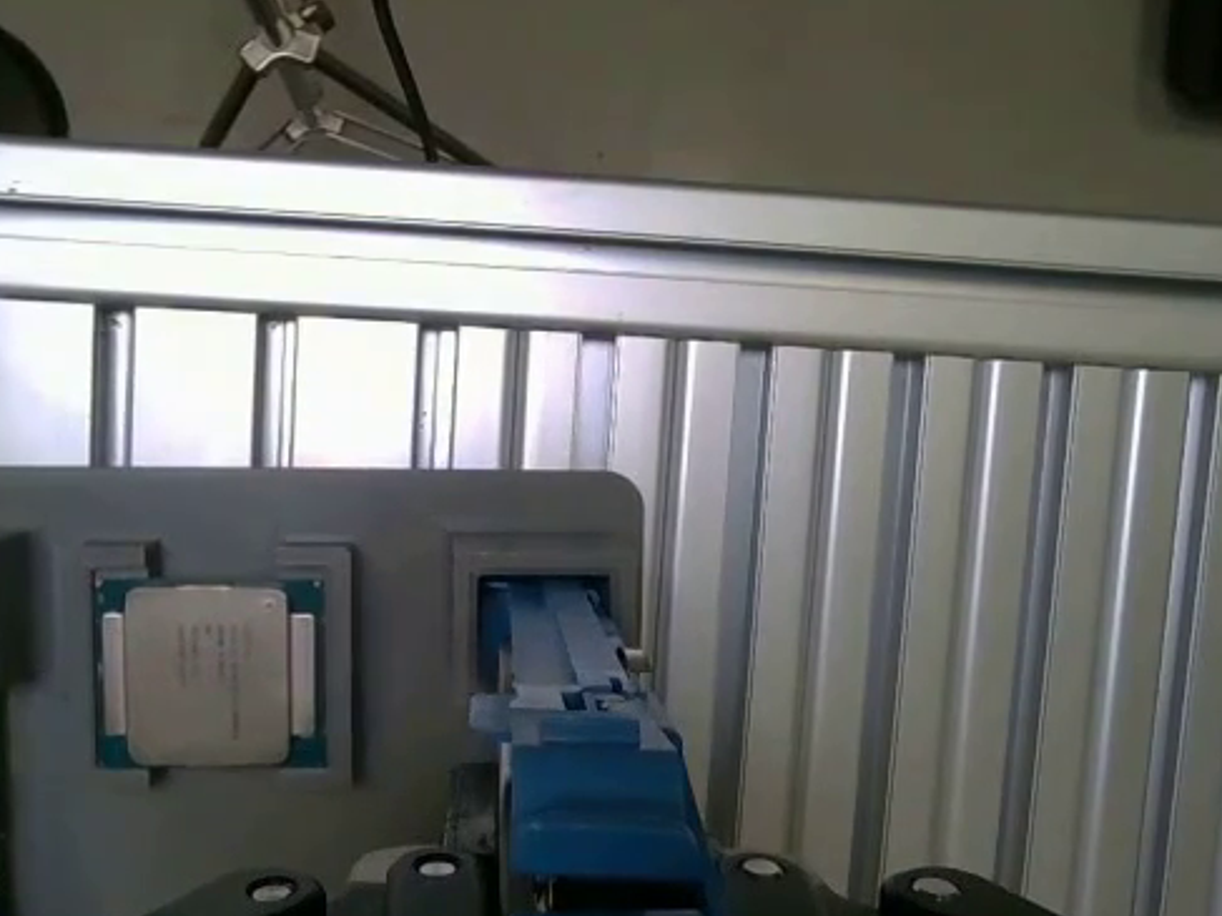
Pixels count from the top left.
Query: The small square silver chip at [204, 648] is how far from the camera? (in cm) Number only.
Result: 22.5
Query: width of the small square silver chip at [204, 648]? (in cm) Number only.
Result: 3.7
